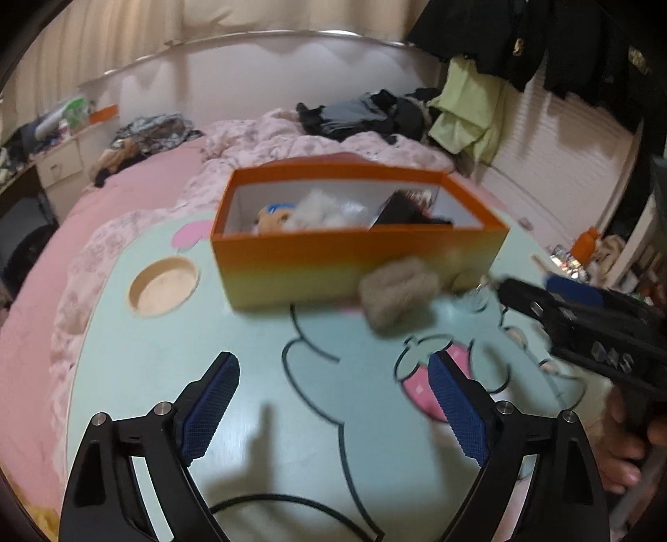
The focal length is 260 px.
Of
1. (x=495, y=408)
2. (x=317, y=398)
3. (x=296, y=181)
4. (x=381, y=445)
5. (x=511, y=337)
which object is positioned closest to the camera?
(x=495, y=408)

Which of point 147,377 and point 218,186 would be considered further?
point 218,186

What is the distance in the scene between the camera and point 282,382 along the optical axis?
15.1 centimetres

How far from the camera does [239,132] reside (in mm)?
823

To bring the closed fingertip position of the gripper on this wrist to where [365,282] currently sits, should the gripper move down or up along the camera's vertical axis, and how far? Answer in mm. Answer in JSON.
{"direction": "up", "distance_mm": 36}

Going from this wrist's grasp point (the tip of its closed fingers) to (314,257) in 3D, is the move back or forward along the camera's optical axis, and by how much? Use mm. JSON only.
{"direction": "forward", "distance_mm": 33}

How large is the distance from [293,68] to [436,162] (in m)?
0.860

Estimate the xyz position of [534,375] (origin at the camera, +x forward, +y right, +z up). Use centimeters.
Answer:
(15.7, 16.8, -7.7)

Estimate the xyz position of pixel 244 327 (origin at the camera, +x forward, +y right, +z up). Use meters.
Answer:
(0.179, -0.066, -0.031)

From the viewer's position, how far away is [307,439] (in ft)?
0.416

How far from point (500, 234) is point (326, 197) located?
158 millimetres

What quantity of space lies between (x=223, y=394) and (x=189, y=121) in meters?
1.478

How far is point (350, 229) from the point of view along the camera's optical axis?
15.4 centimetres

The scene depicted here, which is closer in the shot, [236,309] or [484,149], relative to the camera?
[236,309]

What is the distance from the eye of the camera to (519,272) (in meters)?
0.255

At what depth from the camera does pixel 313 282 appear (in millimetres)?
180

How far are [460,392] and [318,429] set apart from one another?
89mm

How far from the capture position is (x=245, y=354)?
0.536ft

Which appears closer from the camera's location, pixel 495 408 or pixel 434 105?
pixel 495 408

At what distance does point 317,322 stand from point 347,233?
71 millimetres

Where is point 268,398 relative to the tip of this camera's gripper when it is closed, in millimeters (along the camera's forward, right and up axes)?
(13, -39, -35)

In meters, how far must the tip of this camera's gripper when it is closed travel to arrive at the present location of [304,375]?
0.040

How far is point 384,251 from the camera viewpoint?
17.0 centimetres

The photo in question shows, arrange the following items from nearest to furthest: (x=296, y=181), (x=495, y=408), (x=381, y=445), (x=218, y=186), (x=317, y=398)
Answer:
(x=495, y=408), (x=381, y=445), (x=317, y=398), (x=296, y=181), (x=218, y=186)

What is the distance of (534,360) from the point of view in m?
0.168

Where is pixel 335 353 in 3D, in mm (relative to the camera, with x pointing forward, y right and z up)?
(170, 1, -47)

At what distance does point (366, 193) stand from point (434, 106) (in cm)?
106.1
